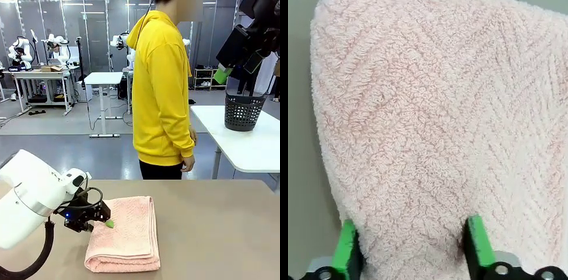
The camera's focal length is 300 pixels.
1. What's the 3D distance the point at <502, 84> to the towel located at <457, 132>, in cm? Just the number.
3.9
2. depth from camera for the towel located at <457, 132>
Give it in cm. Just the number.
13.4
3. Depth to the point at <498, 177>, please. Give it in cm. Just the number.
15.5
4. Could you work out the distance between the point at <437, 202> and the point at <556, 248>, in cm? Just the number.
13.0
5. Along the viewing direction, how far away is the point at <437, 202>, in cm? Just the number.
13.2
